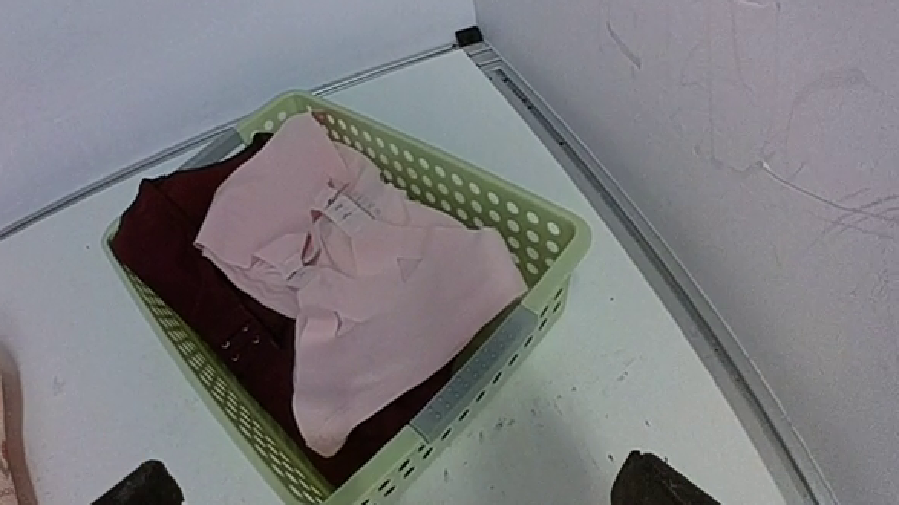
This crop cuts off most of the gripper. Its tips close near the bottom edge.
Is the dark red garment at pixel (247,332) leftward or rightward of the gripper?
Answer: Left
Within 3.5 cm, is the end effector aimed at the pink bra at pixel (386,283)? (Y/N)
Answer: N
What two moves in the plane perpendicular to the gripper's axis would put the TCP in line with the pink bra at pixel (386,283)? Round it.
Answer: Left 1 cm, down 8 cm
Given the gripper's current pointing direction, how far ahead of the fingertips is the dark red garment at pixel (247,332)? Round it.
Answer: 22 cm
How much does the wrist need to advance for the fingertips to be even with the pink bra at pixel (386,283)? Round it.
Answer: 21 cm
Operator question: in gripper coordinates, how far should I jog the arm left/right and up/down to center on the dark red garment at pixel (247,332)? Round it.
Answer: Left 10 cm, down 13 cm
